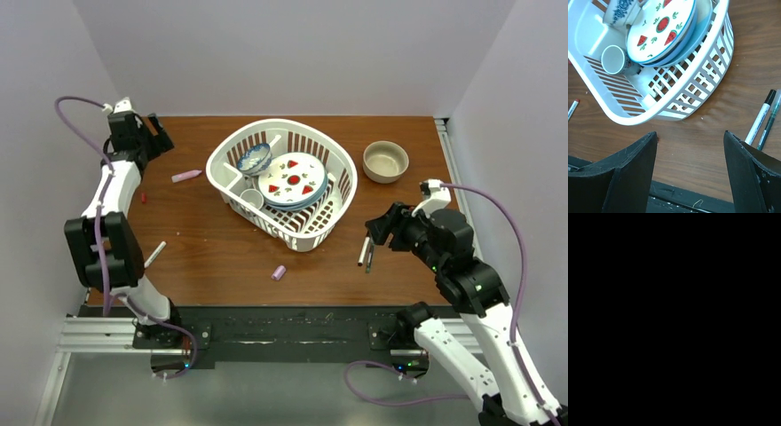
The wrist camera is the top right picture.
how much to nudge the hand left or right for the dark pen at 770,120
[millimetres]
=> 150 millimetres to the right.
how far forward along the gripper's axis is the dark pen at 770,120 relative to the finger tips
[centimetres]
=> 12.4 centimetres.
